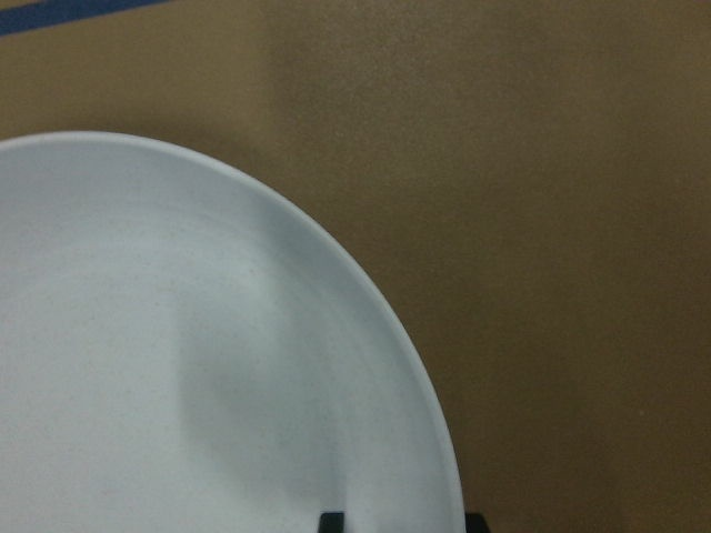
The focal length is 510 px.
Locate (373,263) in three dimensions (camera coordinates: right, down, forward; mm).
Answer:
(6, 0, 167)

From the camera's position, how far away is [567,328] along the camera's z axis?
15.9cm

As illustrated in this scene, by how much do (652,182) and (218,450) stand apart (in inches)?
6.28

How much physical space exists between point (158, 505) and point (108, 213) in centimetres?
9.5

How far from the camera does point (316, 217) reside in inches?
6.68

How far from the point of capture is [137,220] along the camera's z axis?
0.533 feet

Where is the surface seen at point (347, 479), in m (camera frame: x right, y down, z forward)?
(-0.003, 0.065, 0.156)

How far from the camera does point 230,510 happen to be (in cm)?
16.2

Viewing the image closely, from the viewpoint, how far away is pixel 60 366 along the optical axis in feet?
0.560

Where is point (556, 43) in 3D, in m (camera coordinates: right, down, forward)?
(0.063, -0.070, 0.163)

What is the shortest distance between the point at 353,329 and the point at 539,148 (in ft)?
0.269

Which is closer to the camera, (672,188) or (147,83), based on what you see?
(672,188)

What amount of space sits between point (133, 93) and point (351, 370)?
0.400 ft

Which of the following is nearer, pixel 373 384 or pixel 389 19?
pixel 373 384

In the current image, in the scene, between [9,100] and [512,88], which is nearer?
[512,88]

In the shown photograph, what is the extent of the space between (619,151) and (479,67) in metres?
0.051

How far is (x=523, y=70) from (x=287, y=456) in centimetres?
14.4

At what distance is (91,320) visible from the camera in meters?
0.170

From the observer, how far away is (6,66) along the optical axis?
0.186 meters

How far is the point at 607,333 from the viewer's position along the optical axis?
15.7cm

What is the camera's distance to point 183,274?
0.543ft
